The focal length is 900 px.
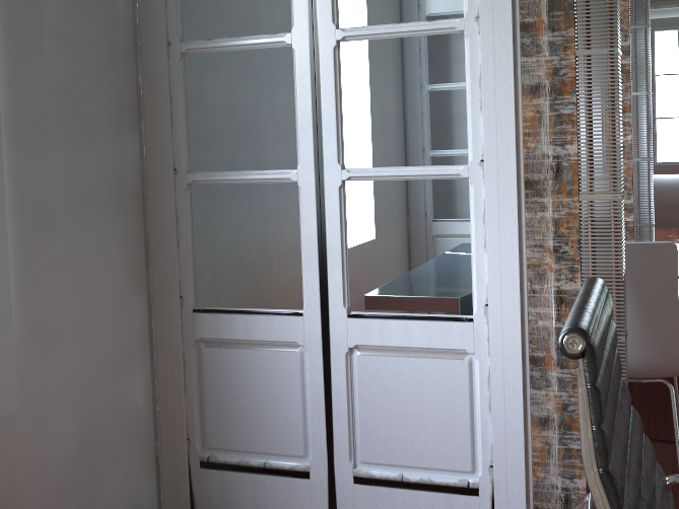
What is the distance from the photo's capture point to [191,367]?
305 centimetres

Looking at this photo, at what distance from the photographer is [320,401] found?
2900 millimetres

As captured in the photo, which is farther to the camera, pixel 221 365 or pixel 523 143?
pixel 221 365

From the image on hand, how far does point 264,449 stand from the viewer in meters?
3.01

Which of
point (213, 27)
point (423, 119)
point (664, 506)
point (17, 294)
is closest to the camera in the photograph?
point (664, 506)

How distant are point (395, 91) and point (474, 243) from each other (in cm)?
52

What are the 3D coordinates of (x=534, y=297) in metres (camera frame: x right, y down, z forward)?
(0.56, 0.12, 2.59)

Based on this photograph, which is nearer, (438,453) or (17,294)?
(17,294)

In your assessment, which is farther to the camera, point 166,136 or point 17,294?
point 166,136

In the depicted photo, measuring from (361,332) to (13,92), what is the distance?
124cm

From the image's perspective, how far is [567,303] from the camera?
2.56 metres

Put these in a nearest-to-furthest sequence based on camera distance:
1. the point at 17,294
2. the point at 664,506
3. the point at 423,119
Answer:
the point at 664,506 < the point at 17,294 < the point at 423,119

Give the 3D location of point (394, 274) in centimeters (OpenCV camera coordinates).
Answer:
(17, 6, 277)

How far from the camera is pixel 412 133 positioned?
2691 mm

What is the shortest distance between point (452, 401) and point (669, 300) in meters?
0.76

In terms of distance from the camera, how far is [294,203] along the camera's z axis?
2.86 m

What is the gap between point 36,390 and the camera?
2.56 meters

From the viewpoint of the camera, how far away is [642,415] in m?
3.73

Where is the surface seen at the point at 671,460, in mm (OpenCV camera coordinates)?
(1269, 786, 3489)

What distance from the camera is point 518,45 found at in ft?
8.31

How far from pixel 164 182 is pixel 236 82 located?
42 centimetres

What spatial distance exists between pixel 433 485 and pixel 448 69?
4.14 feet

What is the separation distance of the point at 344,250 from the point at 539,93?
768 millimetres
